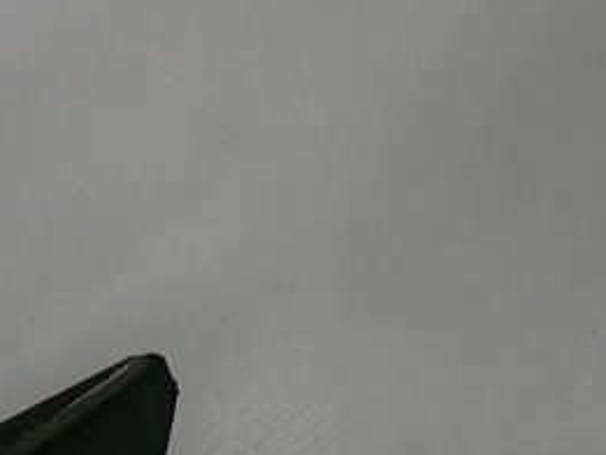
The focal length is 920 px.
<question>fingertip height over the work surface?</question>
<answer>20.6 centimetres</answer>
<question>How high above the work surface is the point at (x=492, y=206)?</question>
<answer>0.0 centimetres</answer>
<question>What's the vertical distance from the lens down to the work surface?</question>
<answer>35.2 centimetres</answer>
